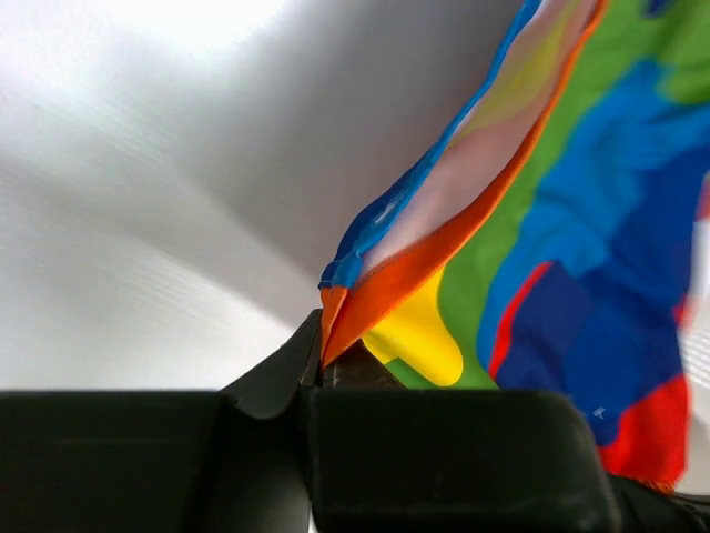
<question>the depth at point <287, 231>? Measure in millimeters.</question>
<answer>about 322 millimeters</answer>
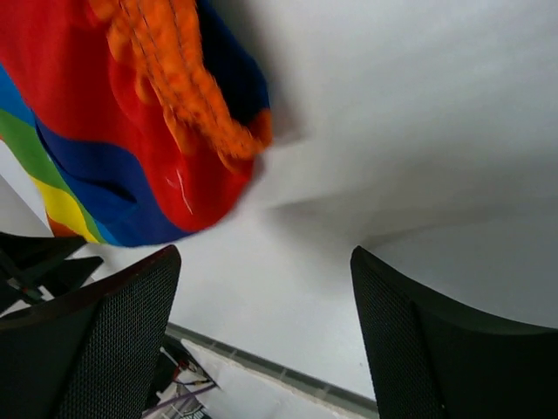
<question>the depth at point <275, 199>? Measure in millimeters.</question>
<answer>about 167 millimeters</answer>
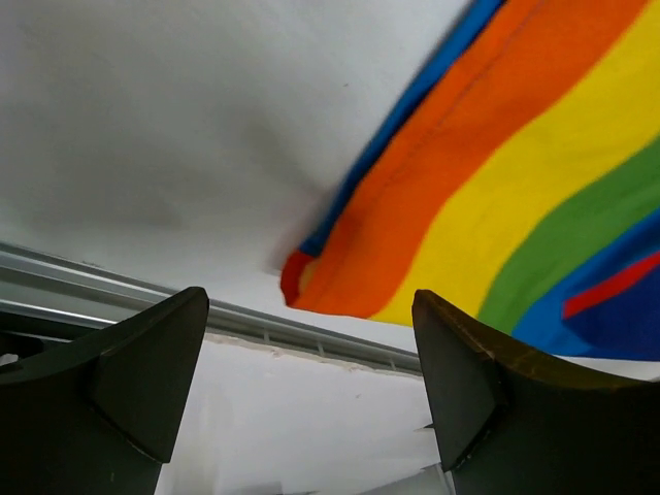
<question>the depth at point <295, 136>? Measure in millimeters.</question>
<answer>about 149 millimeters</answer>
